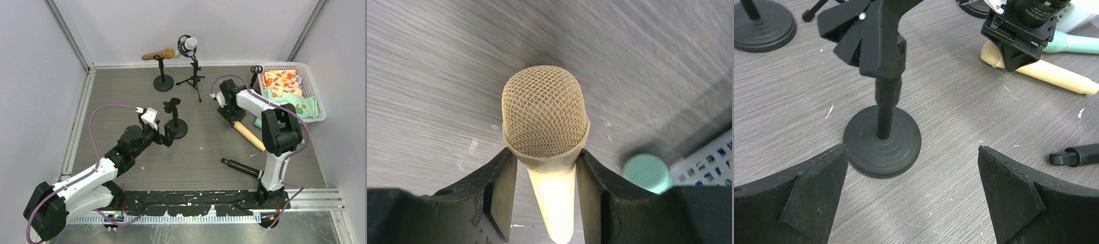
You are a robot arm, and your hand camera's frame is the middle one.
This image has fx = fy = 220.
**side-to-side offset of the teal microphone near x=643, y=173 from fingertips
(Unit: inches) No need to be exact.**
For the teal microphone near x=643, y=173: 3in right.

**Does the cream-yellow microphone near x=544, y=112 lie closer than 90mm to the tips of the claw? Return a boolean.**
true

